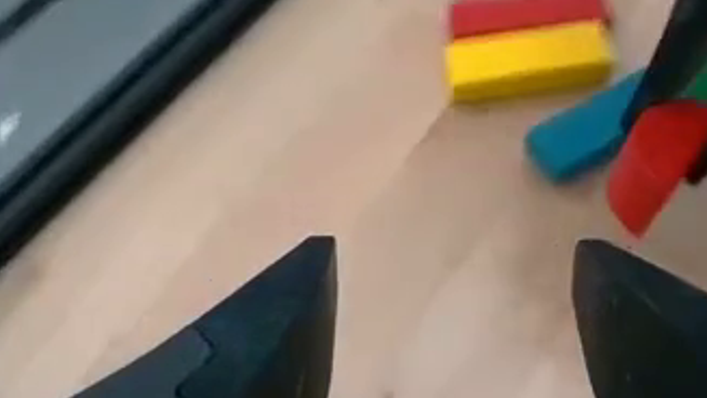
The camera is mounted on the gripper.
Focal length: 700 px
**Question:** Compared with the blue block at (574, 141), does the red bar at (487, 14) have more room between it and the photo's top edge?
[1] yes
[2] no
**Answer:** 2

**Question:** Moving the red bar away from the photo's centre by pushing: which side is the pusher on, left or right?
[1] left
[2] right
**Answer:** 1

